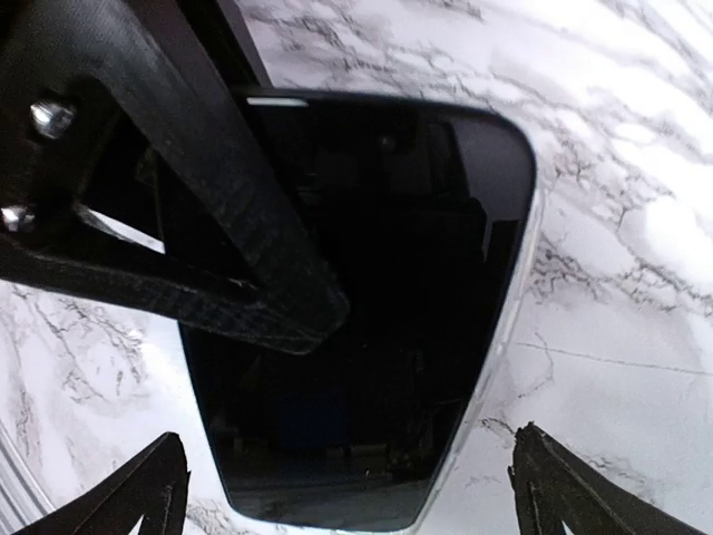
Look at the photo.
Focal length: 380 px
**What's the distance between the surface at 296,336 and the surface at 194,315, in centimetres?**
2.0 cm

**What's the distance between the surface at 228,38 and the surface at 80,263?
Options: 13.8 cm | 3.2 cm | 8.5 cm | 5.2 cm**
5.2 cm

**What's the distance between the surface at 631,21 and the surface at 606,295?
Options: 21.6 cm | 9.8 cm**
21.6 cm

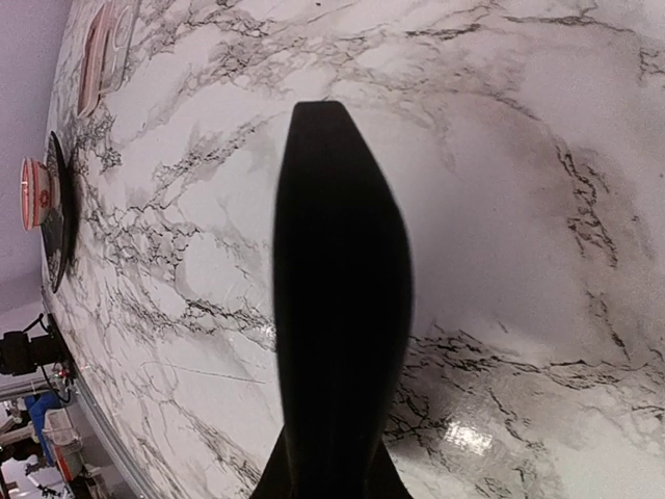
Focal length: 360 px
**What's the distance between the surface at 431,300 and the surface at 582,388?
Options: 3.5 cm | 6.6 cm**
6.6 cm

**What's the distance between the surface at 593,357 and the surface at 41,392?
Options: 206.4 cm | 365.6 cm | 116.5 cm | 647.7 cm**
116.5 cm

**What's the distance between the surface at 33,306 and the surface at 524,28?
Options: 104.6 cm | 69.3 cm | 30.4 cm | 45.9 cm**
104.6 cm

